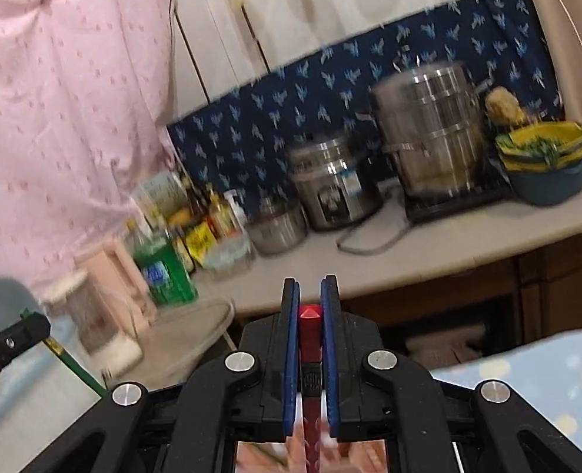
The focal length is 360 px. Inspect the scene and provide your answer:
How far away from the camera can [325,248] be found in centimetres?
99.7

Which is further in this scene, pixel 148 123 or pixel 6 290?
pixel 148 123

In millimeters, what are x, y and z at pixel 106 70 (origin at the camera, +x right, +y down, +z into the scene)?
(-653, -553, 1055)

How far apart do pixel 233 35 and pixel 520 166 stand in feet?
3.687

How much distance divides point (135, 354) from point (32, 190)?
505 mm

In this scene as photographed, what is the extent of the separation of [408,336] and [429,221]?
48.8cm

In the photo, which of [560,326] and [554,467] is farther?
[560,326]

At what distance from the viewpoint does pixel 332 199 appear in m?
1.021

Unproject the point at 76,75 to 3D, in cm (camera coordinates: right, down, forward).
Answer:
(-73.1, -51.4, 98.4)

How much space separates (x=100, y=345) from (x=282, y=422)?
32.90 inches

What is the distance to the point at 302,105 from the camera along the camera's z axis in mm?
1202

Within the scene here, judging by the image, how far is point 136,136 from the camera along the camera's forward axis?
1203 mm

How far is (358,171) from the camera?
1017 millimetres

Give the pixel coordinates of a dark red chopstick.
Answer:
(312,441)

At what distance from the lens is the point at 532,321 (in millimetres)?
839

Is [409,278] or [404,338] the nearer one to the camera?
[409,278]

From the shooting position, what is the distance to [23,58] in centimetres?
77.6

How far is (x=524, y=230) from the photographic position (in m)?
0.661
